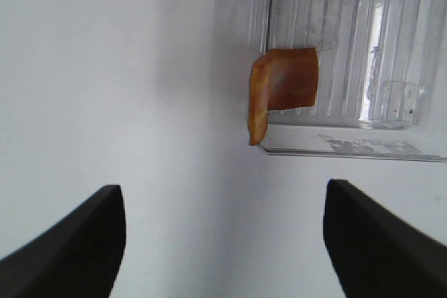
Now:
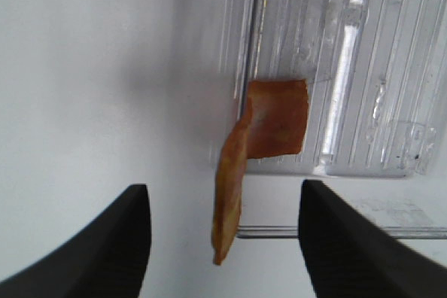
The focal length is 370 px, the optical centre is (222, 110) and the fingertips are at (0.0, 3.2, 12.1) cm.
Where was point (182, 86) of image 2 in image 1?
[221, 55]
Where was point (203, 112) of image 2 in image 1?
[237, 75]
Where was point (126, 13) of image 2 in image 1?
[182, 2]
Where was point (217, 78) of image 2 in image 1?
[246, 48]
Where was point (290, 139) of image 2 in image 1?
[305, 95]
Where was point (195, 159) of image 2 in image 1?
[231, 112]
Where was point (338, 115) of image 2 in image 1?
[343, 76]
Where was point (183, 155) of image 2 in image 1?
[222, 109]
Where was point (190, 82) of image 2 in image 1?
[227, 52]
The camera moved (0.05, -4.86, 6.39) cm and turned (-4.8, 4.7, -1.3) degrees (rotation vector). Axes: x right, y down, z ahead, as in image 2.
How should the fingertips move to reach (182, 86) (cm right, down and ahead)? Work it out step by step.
Match in image 1: (221, 55)
Lens distortion: small
Without the rotation = (221, 55) rotated by (4.8, -4.7, 1.3) degrees = (192, 22)
Shift in y = 22 - 86 = -64 px
Pixels from centre = 22 - 110 = -88 px
Depth = (focal length * move down - pixels from centre * move ahead) / shift = (370 * (-4.86) - (-88) * 6.39) / (-64) = (-1798.2 - (-562.32)) / (-64) = -1235.88 / (-64) = 19.3 cm
Right of the camera = (x - centre x) * depth / focal length = (182 - 222) * 19.3 / 370 = -2.1 cm
Down from the camera = (y - centre y) * depth / focal length = (86 - 110) * 19.3 / 370 = -1.3 cm
From the fingertips = (right, down, depth) - fingertips = (-2.1, -1.3, 19.3) - (0.0, 3.2, 12.1) = (-2.1, -4.5, 7.2) cm
Between the fingers? no
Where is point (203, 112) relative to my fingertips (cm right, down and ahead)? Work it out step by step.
Match in image 1: (237, 75)
Lens distortion: small
Without the rotation = (237, 75) rotated by (4.8, -4.7, 1.3) degrees = (208, 43)
Shift in y = 43 - 112 = -69 px
Pixels from centre = 43 - 110 = -67 px
Depth = (focal length * move down - pixels from centre * move ahead) / shift = (370 * (-4.86) - (-67) * 6.39) / (-69) = (-1798.2 - (-428.13)) / (-69) = -1370.07 / (-69) = 19.9 cm
Right of the camera = (x - centre x) * depth / focal length = (203 - 222) * 19.9 / 370 = -1.0 cm
Down from the camera = (y - centre y) * depth / focal length = (112 - 110) * 19.9 / 370 = 0.1 cm
From the fingertips = (right, down, depth) - fingertips = (-1.0, 0.1, 19.9) - (0.0, 3.2, 12.1) = (-1.0, -3.1, 7.8) cm
Between the fingers? no
